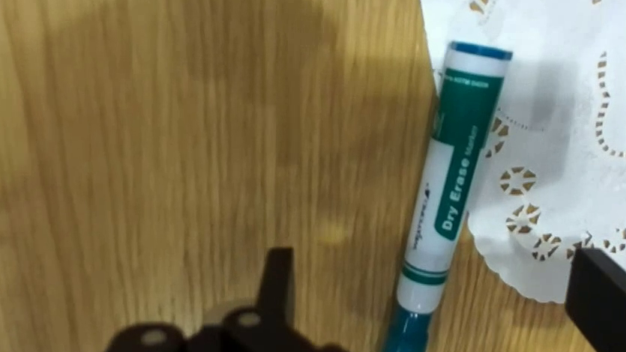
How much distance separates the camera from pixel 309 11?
0.553 ft

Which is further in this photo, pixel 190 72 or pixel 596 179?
pixel 596 179

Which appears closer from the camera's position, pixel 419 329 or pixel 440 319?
pixel 419 329

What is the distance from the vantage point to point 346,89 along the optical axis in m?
0.178

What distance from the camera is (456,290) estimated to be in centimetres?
20.7

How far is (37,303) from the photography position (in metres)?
0.187

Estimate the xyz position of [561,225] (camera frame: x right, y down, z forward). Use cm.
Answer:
(9.1, 1.8, 19.8)

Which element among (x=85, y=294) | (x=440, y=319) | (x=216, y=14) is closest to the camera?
(x=216, y=14)

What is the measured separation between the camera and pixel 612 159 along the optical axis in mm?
193

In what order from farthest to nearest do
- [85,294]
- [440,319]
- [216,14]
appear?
[440,319]
[85,294]
[216,14]

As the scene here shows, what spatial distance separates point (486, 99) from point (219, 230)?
96mm

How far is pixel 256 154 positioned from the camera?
18.1 centimetres

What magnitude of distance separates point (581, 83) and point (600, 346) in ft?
0.289

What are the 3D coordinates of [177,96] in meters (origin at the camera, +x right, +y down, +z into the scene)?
(-0.042, -0.024, 0.172)

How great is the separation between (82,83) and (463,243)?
5.42 inches

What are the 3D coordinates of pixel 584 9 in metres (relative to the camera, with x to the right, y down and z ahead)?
(0.086, -0.053, 0.175)

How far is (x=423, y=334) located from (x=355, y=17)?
109 mm

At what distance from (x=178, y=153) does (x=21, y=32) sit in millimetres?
54

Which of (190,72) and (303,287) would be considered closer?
(190,72)

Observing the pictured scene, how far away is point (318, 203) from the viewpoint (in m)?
0.189

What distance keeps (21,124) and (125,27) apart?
43mm

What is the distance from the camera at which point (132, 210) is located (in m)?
0.181

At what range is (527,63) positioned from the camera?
17.8cm
